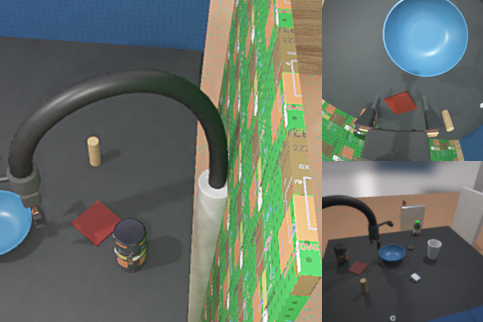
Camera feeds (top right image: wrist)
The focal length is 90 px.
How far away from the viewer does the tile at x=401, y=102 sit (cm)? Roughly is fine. 29 centimetres
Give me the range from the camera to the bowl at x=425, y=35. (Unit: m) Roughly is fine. 0.18 metres
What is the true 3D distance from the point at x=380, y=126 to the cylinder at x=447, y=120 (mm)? 306 millimetres
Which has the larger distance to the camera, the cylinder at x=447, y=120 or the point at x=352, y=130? the point at x=352, y=130
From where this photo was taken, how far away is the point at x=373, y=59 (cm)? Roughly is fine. 22 centimetres
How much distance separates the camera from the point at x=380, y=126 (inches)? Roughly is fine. 16 inches
